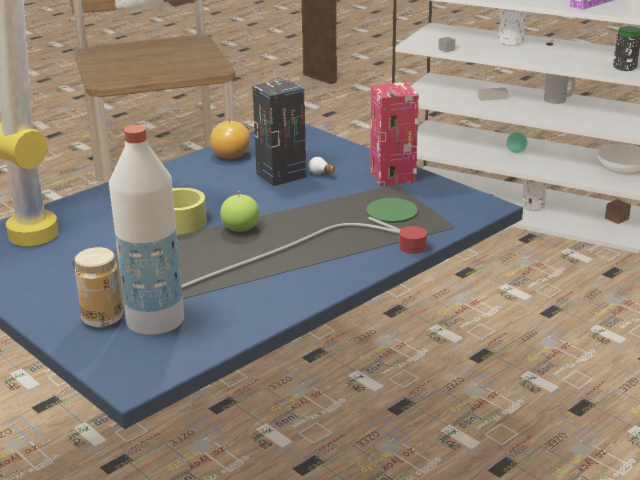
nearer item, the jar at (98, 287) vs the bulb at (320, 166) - The jar
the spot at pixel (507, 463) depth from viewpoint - 2.16 m
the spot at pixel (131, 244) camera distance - 1.46 m
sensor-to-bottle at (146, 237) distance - 1.45 m
